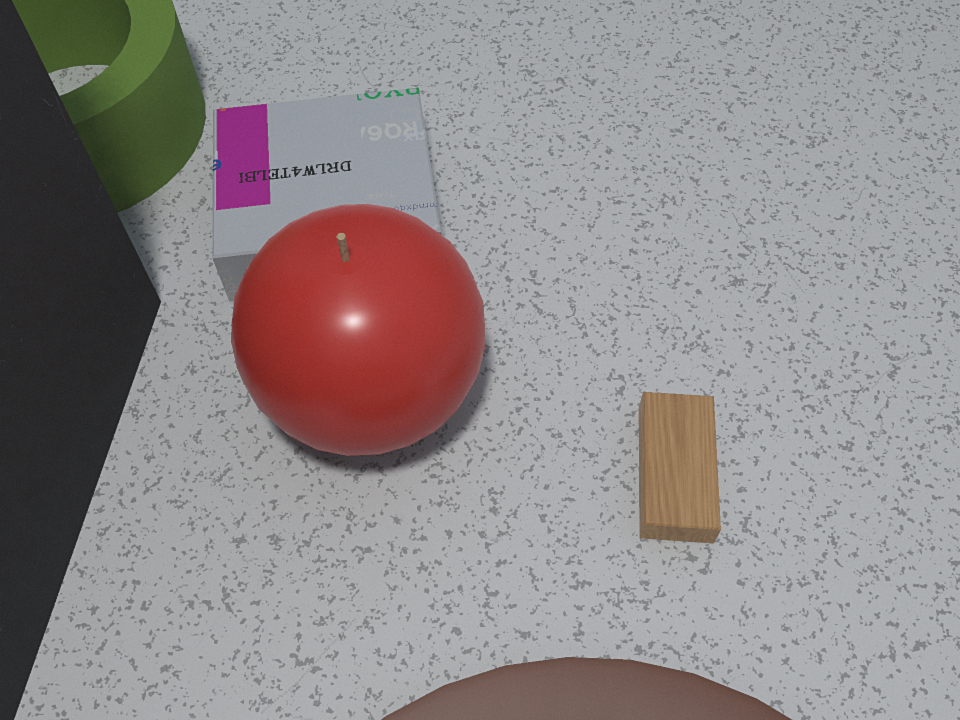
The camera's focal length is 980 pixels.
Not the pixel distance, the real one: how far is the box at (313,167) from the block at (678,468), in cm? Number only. 17.2
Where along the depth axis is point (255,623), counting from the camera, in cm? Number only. 30.2
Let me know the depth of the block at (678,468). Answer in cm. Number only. 31.5
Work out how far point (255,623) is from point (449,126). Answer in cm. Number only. 21.8
